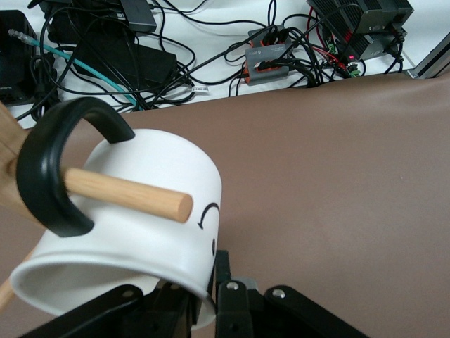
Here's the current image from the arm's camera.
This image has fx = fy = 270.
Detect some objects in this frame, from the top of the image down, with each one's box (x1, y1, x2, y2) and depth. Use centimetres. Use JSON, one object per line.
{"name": "black power supply", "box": [0, 10, 36, 106], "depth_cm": 45.1}
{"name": "black power supply", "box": [75, 32, 177, 92], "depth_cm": 51.9}

